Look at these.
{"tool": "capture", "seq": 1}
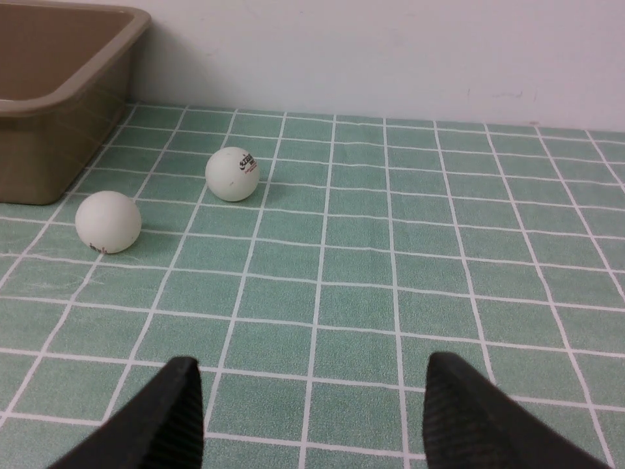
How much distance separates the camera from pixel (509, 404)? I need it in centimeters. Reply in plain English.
Pixel (509, 404) is at a depth of 9 centimeters.
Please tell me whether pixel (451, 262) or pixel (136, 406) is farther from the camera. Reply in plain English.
Checking pixel (451, 262) against pixel (136, 406), the farther from the camera turns out to be pixel (451, 262).
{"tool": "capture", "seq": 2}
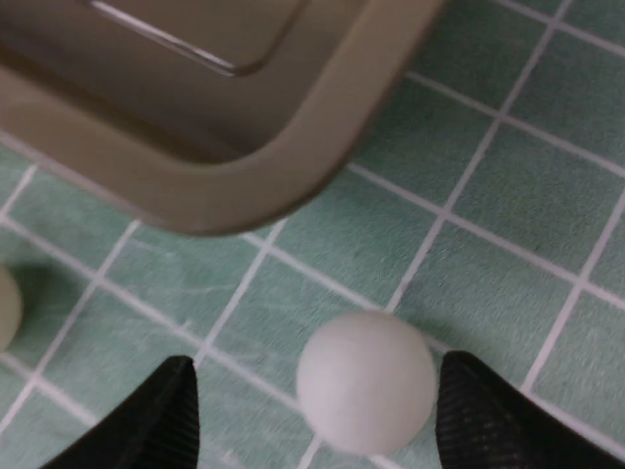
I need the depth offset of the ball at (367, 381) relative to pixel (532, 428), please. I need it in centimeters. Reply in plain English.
From the viewpoint, the ball at (367, 381) is farther than pixel (532, 428) by approximately 8 centimeters.
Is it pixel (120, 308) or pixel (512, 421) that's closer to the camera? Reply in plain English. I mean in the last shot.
Of pixel (120, 308) and pixel (512, 421), nearest the camera position is pixel (512, 421).
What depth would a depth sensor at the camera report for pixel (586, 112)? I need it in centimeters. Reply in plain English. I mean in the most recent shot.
The distance from the camera to pixel (586, 112) is 21 centimeters.
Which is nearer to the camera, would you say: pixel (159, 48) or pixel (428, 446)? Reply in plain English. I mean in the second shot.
Between pixel (159, 48) and pixel (428, 446), the one more in the foreground is pixel (428, 446).
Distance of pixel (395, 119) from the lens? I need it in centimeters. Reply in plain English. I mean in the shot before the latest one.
From the lens, pixel (395, 119) is about 58 centimeters away.
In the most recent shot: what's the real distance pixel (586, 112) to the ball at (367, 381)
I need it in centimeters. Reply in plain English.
The vector from pixel (586, 112) to the ball at (367, 381) has a length of 12 centimeters.
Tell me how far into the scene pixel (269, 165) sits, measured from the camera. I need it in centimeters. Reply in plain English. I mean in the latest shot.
Pixel (269, 165) lies at roughly 13 centimeters from the camera.
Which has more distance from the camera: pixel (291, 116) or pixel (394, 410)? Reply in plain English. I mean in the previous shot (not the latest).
Checking pixel (394, 410) against pixel (291, 116), the farther from the camera turns out to be pixel (291, 116).
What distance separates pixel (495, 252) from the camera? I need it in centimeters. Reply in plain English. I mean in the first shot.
Looking through the camera, pixel (495, 252) is about 41 centimeters away.
